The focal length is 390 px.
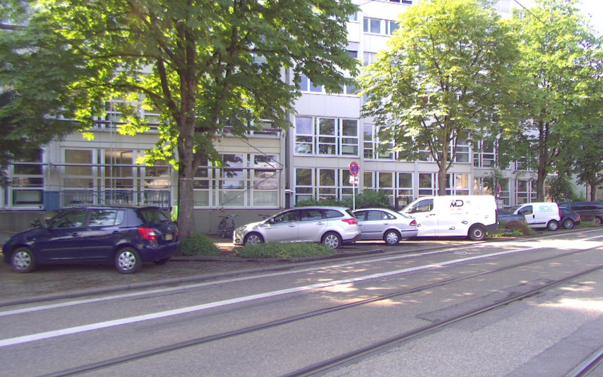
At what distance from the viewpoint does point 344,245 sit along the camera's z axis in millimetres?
11757

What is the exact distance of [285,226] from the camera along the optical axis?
44.2 feet

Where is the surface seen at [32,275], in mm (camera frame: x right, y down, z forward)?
(-5353, 1666, 8063)

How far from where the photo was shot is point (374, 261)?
9.70 m

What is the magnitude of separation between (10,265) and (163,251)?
3372mm

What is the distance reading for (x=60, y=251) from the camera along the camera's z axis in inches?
373

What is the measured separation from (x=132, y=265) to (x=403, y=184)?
26815 mm

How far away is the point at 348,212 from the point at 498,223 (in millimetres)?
7753

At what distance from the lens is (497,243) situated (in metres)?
13.9

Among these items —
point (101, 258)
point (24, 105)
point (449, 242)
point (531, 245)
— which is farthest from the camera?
point (449, 242)

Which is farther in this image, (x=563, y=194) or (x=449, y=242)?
(x=563, y=194)

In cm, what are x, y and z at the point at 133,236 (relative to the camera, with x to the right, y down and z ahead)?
(-386, 106, 921)

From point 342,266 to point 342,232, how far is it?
403cm

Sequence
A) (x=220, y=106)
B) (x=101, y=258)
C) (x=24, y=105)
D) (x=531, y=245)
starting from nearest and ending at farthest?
1. (x=101, y=258)
2. (x=220, y=106)
3. (x=24, y=105)
4. (x=531, y=245)

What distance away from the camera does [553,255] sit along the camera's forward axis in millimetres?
10381

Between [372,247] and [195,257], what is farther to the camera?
[372,247]

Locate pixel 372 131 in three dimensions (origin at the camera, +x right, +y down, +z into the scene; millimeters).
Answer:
(6884, -5320, 37206)

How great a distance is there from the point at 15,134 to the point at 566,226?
26950 mm

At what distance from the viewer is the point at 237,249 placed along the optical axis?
11093mm

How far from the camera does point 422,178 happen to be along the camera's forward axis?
37.8 meters

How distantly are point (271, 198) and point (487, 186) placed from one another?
87.2ft

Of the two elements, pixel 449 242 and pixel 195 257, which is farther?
pixel 449 242

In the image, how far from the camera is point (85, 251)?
30.9 feet
